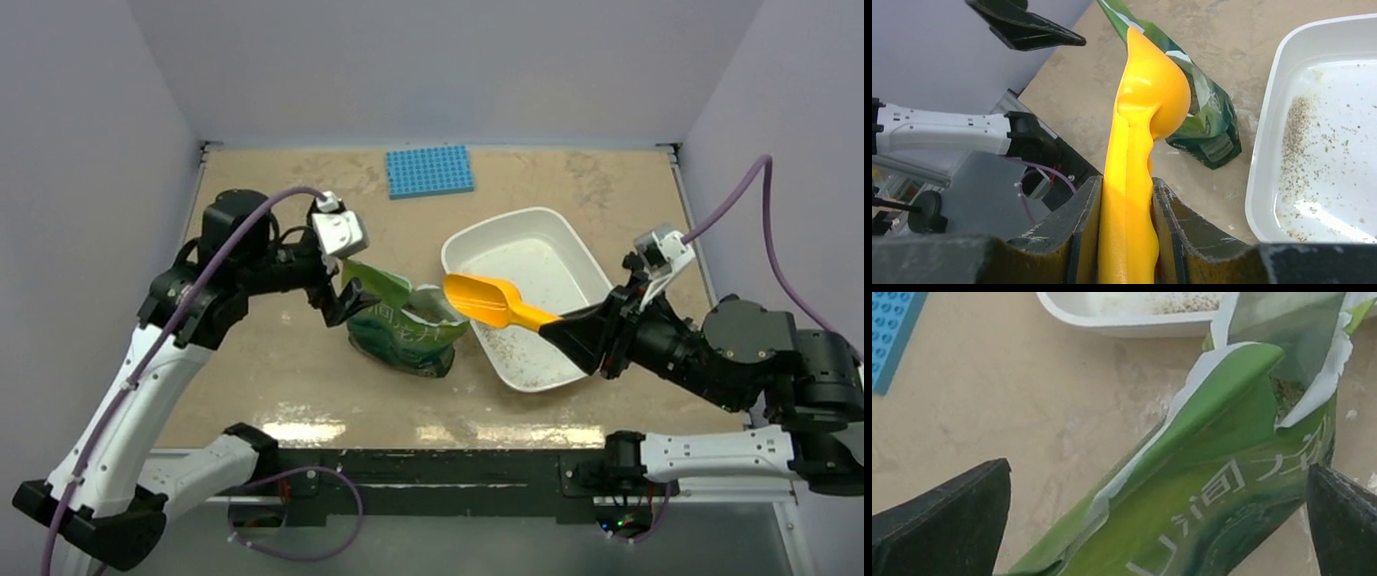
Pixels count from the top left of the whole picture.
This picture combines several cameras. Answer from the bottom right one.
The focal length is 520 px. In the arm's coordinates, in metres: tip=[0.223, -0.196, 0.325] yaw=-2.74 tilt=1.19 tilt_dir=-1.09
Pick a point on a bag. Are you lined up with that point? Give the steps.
Bag: at (1215, 467)
Going straight down, the gripper lands at: (1215, 523)
Error right in the image: about 0.008 m
Error up in the image: about 0.017 m
Image right, in the arm's axes = (cos(yaw), sin(yaw)) = (cos(-2.74), sin(-2.74)) = (-0.920, -0.391)
Image up, in the arm's axes = (-sin(yaw), cos(yaw)) = (0.391, -0.920)
Move = error right * image right + error up * image up = 0.008 * (-0.920, -0.391) + 0.017 * (0.391, -0.920) = (-0.001, -0.019) m
New position = tip + move = (0.223, -0.196) + (-0.001, -0.019) = (0.222, -0.215) m
Length of the move = sqrt((-0.001)^2 + (-0.019)^2) = 0.019 m
Lined up (within 0.02 m)? 0.019 < 0.02, so yes
